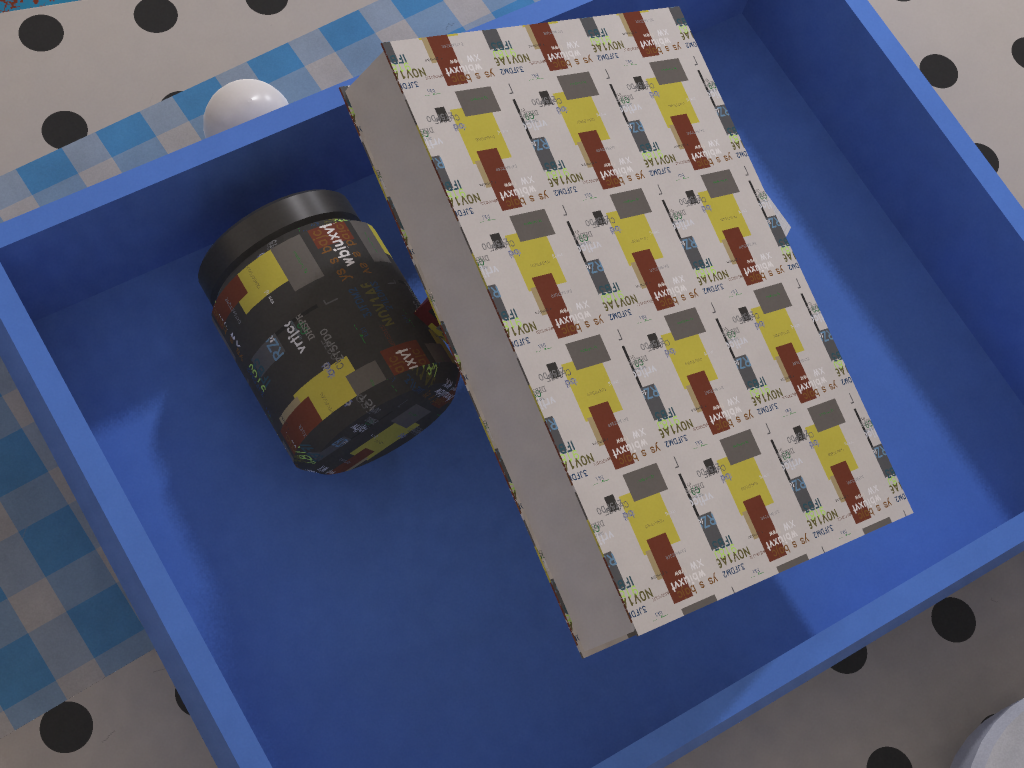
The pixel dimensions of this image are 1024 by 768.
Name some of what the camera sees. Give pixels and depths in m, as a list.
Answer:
- jar (326, 331): 0.663 m

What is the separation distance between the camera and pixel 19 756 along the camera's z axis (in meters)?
0.66

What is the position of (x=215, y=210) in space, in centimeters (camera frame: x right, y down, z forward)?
(-12.5, -7.3, 72.8)

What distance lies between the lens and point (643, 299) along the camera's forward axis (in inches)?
25.26

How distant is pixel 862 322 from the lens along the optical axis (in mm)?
789

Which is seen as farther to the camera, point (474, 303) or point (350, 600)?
point (350, 600)

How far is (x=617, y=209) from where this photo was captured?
651 millimetres

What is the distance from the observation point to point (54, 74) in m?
0.78

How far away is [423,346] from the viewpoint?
2.207ft

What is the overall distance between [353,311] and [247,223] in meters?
0.06

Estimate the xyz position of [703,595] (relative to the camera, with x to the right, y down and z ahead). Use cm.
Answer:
(6.7, 7.4, 60.5)

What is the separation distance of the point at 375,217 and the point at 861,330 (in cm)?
22.7

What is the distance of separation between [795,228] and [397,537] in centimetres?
24.3

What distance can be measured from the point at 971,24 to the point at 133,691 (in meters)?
0.52

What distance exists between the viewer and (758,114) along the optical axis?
2.709ft

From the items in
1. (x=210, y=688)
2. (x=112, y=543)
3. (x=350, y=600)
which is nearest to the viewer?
(x=210, y=688)

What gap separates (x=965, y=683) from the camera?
2.397ft

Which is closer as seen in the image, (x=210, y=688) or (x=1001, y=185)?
(x=210, y=688)
